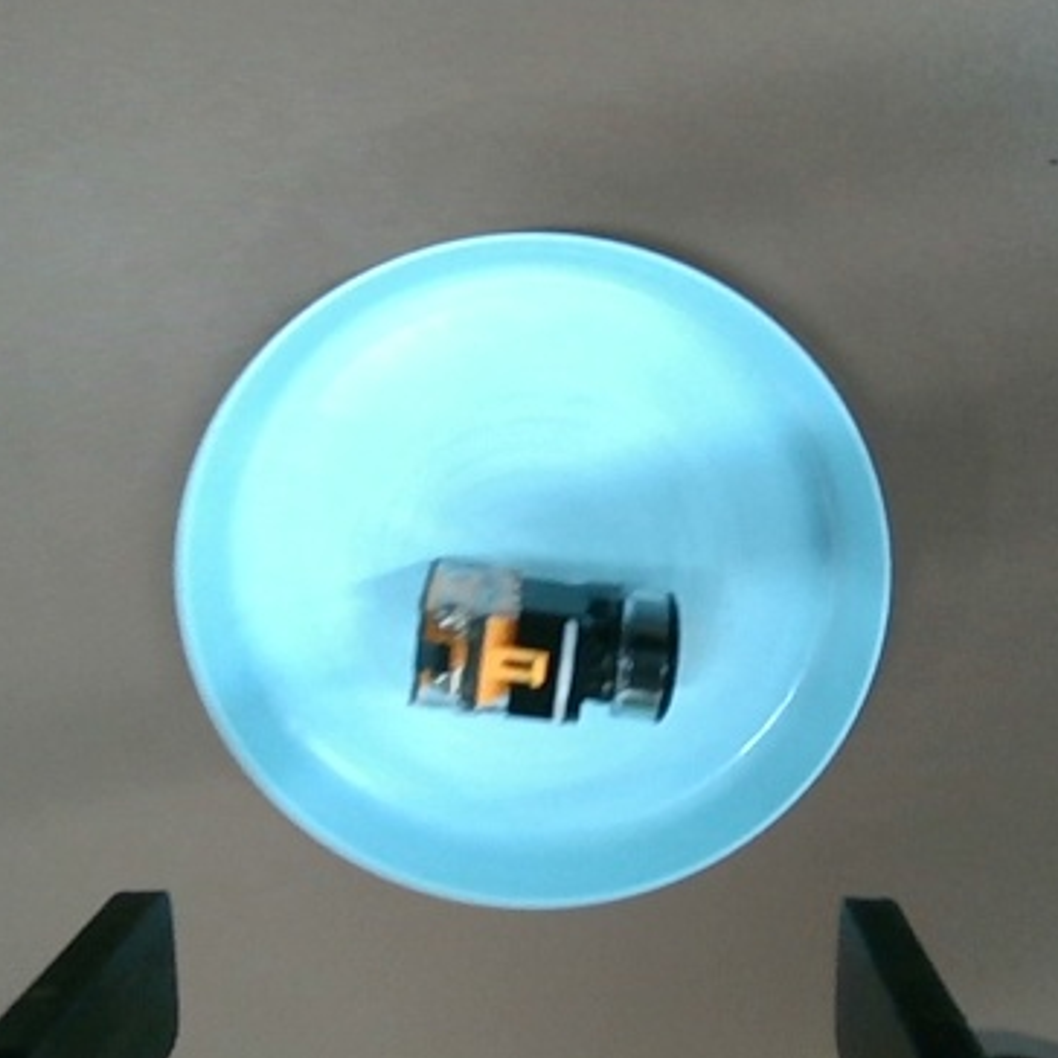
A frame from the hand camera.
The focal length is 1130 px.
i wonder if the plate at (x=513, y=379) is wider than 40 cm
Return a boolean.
false

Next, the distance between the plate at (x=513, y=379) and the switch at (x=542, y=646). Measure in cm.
about 6.9 cm

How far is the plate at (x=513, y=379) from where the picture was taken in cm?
about 28.9 cm

